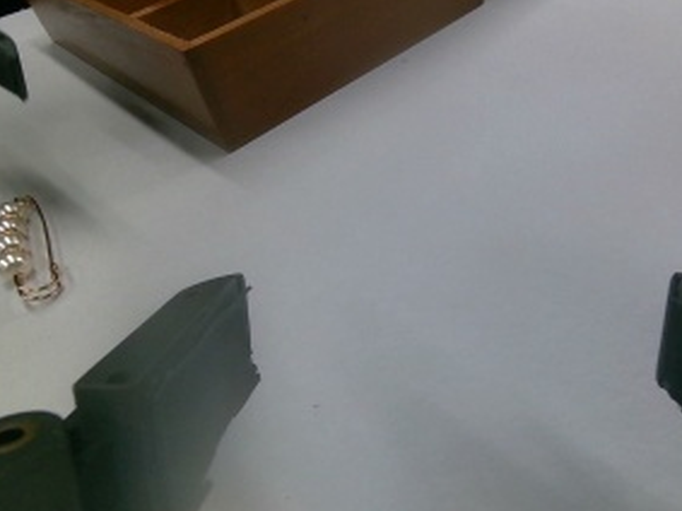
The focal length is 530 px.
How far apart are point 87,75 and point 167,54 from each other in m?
0.16

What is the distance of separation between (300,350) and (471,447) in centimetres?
6.1

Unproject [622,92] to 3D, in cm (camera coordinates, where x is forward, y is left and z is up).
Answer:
(22.4, -12.8, 7.4)

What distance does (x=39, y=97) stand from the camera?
360 mm

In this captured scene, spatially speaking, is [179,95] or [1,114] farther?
[1,114]

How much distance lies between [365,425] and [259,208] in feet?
0.37

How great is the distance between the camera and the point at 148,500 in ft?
0.21

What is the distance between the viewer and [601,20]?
27.6 cm

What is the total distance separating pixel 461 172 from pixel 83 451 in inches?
6.92

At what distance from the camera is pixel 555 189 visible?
19.0 centimetres

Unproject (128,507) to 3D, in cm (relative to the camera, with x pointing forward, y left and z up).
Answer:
(6.6, 2.5, -3.0)

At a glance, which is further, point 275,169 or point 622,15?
point 622,15

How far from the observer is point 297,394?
0.510ft

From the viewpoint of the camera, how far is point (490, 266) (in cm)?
17.2

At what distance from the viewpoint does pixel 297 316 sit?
17.6 centimetres

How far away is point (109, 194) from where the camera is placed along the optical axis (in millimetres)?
258
